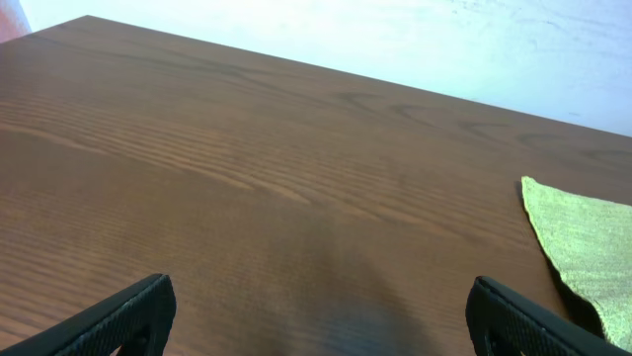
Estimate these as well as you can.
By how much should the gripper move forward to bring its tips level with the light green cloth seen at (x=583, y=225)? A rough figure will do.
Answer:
24cm.
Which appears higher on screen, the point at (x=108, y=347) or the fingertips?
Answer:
The fingertips.
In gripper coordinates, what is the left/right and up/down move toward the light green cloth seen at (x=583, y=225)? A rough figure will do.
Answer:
31cm right and 14cm down.
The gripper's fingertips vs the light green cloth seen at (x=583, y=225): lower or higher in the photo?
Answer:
Lower.
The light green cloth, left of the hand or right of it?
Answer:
Right.
